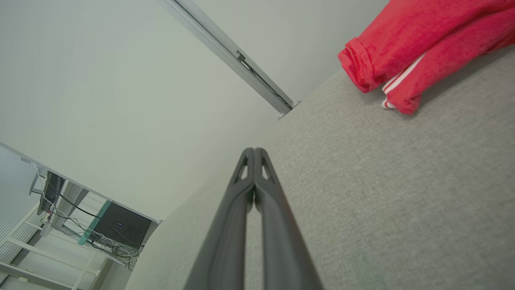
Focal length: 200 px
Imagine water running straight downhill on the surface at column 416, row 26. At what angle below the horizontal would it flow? Roughly 17 degrees.
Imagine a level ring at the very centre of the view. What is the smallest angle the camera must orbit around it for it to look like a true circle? Roughly 65 degrees.
